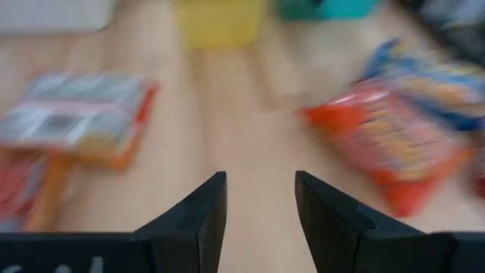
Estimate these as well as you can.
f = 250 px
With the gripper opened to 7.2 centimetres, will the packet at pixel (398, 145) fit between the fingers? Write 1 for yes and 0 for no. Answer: 0
